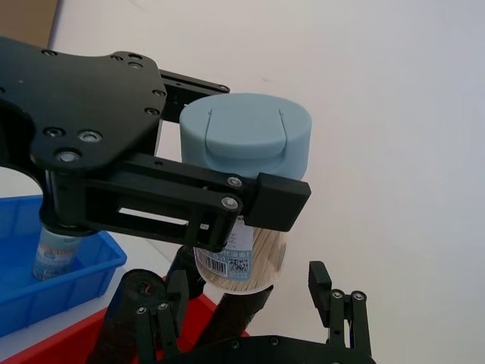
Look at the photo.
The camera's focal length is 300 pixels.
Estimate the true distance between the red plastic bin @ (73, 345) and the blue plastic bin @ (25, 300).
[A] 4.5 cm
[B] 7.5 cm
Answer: B
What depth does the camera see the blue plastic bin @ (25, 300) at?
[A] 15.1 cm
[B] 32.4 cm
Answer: B
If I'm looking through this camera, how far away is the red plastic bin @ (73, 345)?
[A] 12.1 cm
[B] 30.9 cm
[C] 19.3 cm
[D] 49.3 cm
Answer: B
